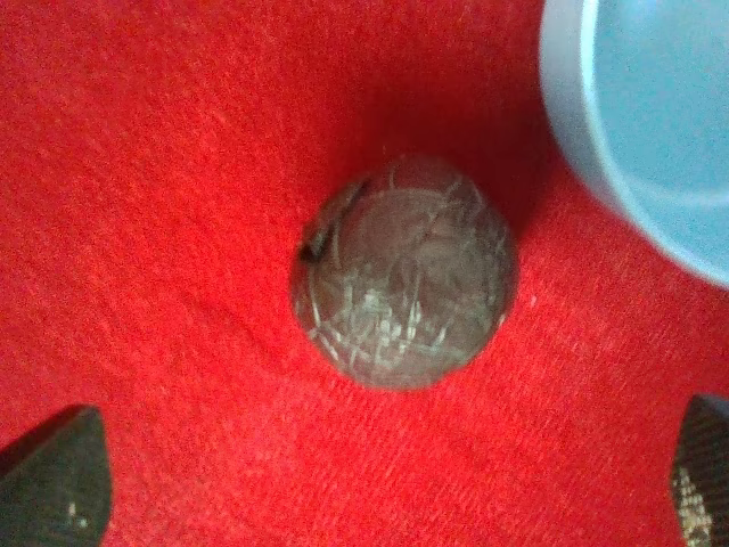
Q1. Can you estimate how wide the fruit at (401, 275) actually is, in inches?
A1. 2.1 inches.

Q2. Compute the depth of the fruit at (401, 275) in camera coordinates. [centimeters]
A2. 15.6 centimeters.

